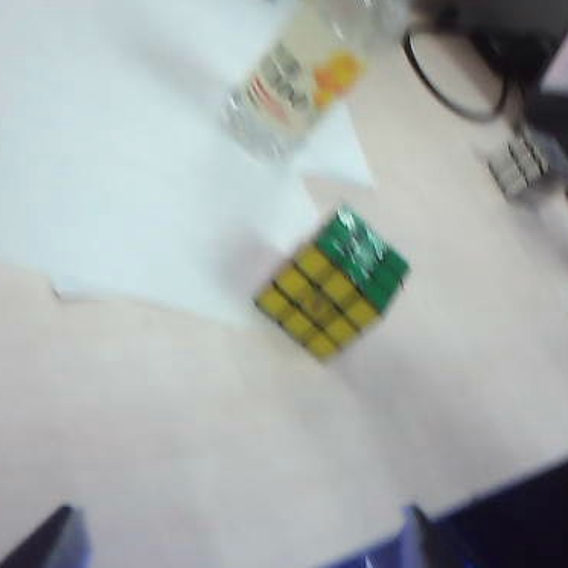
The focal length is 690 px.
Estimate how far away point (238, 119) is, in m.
0.484
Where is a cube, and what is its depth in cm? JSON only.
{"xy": [343, 277], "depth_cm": 36.9}
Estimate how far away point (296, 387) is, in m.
0.380
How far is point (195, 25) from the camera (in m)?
0.549
